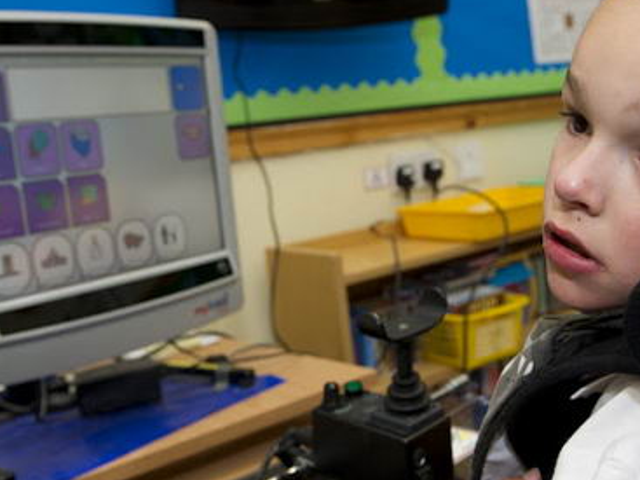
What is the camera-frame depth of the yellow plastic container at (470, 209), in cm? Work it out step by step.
Edges: (401, 229), (543, 203)
Real size parallel to the image plane: about 34.7 cm
Apparent size = sqrt((543 - 401)^2 + (229 - 203)^2) = 144 px
Focal length: about 800 px
Depth = focal length * real size / apparent size = 800 * 34.7 / 144 = 192.8 cm
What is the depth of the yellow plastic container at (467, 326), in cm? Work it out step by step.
Edges: (418, 351), (527, 317)
Real size parallel to the image plane: about 25.9 cm
Apparent size = sqrt((527 - 418)^2 + (351 - 317)^2) = 114 px
Depth = focal length * real size / apparent size = 800 * 25.9 / 114 = 181.8 cm
